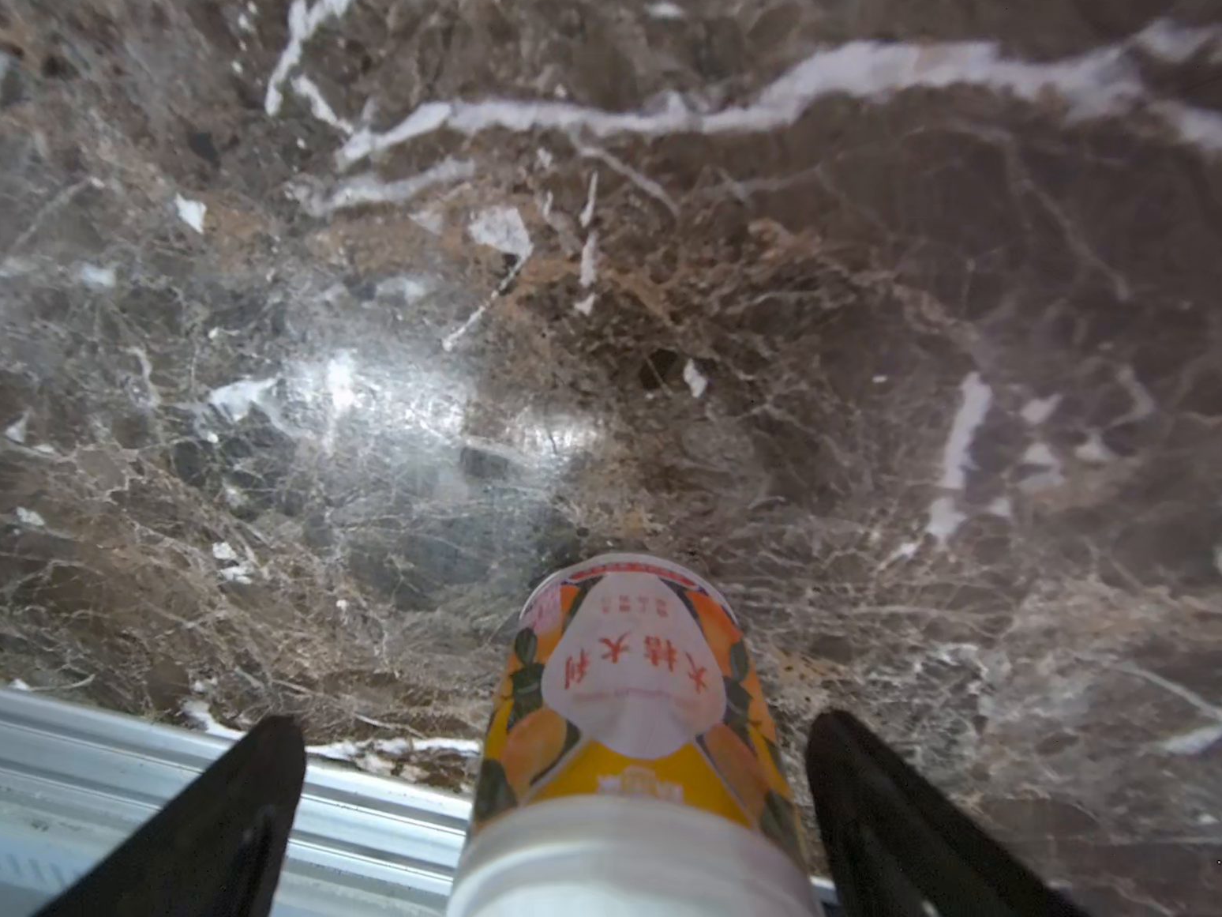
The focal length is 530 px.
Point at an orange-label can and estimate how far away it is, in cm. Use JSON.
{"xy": [630, 697], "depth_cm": 10.0}
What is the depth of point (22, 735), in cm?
21.2
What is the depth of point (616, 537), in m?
0.14
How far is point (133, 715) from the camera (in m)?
0.20
